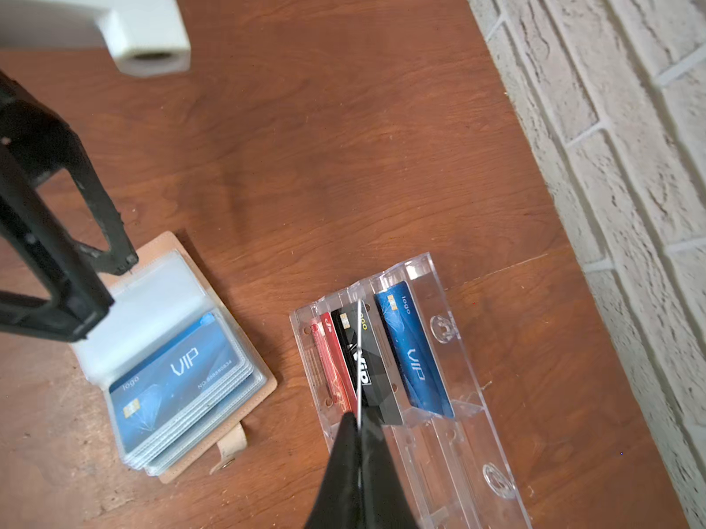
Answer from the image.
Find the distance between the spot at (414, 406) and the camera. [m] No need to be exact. 0.22 meters.
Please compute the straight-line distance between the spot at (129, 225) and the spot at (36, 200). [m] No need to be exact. 0.21 meters.
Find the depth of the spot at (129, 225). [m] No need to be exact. 0.27 meters.
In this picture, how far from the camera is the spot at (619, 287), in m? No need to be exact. 0.31 meters.
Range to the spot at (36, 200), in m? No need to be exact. 0.09 meters.
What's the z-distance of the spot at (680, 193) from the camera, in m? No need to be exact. 0.25 meters.
